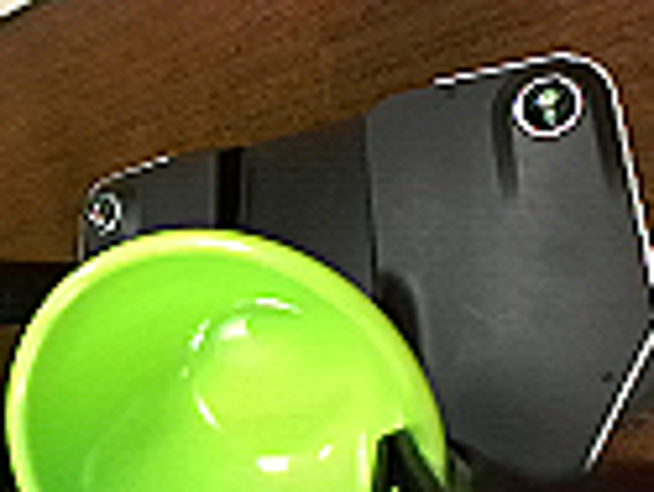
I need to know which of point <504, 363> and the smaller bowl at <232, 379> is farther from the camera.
point <504, 363>
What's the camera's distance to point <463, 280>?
41.8 cm
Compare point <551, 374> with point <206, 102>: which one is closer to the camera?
point <551, 374>
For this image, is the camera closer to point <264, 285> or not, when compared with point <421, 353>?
yes
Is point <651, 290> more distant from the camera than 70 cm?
no
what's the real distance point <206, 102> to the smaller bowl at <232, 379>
64.9 cm
